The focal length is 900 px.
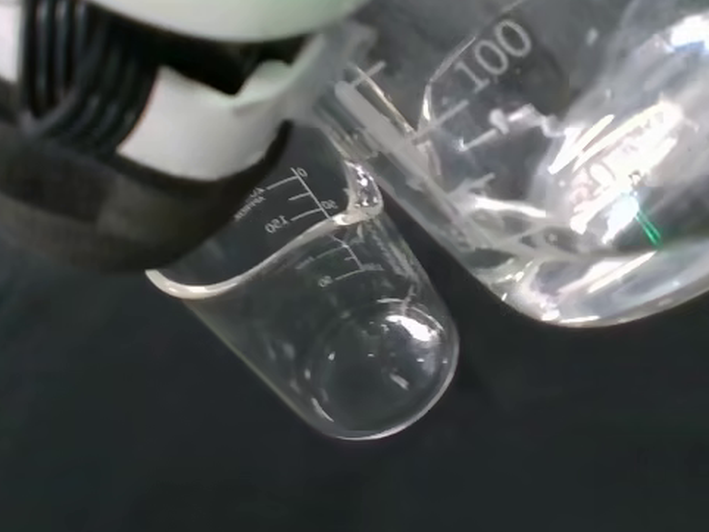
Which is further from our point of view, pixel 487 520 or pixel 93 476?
pixel 93 476

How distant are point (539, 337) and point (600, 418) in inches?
1.47

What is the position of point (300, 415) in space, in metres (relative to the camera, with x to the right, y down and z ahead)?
(-0.020, 0.055, 0.329)

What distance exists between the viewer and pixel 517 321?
12.35 inches

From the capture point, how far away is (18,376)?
0.41 metres

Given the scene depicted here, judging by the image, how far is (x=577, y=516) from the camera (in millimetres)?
264

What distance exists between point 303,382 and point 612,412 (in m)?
0.11

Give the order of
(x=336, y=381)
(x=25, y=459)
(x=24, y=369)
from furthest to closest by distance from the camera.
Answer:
(x=24, y=369) > (x=25, y=459) > (x=336, y=381)

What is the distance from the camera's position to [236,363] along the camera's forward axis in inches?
14.15

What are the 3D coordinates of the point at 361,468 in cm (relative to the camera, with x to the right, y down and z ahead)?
(0.2, 6.8, 30.5)

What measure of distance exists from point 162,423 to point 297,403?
2.51 inches

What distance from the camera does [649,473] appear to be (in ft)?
0.86

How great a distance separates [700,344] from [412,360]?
0.10 meters

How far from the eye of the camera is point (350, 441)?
0.31 metres

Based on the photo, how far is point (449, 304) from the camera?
1.086ft

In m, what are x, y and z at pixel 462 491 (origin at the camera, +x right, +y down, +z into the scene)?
(0.034, 0.071, 0.284)

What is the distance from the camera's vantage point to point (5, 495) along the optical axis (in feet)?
1.22

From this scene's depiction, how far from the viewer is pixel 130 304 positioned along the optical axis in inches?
16.17

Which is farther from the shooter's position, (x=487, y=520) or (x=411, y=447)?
(x=411, y=447)

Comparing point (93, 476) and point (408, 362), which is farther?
point (93, 476)

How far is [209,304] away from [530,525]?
115 millimetres

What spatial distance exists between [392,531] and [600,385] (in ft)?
0.26

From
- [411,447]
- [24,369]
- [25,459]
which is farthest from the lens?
[24,369]
